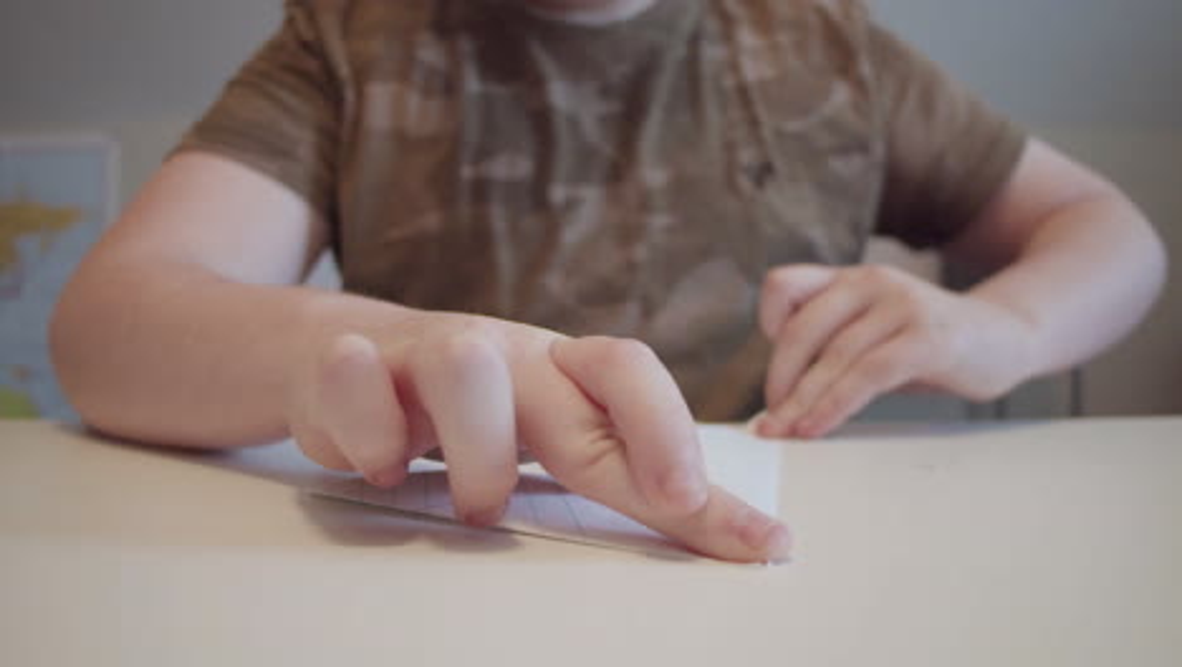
So how far away from us is the white paper in this picture in cm?
40.8
